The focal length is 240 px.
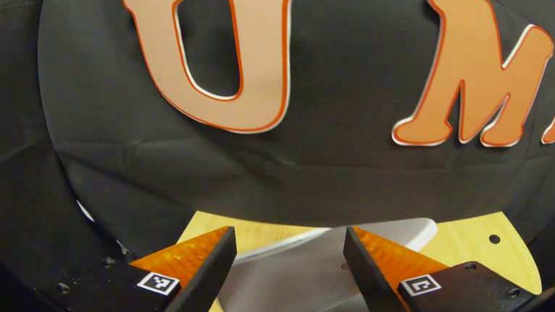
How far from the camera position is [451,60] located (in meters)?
0.246

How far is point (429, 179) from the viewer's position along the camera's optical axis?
0.416m

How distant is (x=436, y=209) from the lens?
497 mm

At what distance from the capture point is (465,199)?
1.517ft

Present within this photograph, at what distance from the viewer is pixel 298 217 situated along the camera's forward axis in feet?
1.855

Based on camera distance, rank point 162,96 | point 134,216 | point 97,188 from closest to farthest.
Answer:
1. point 162,96
2. point 97,188
3. point 134,216

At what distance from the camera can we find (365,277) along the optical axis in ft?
0.332

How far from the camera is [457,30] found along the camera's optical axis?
213 mm

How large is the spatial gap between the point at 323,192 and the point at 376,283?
0.399 metres

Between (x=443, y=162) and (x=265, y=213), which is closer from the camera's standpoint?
(x=443, y=162)

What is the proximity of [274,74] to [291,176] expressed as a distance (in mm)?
240

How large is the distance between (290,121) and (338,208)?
10.90 inches

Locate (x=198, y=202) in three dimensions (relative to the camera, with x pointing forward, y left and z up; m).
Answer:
(0.595, 0.214, -0.148)

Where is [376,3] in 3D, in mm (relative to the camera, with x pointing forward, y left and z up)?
(220, -130, 223)

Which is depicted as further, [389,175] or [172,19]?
[389,175]

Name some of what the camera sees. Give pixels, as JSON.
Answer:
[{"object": "raised lid", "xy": [327, 268]}]

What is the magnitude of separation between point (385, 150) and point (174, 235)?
72.5 cm

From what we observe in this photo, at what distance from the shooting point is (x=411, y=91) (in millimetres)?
295
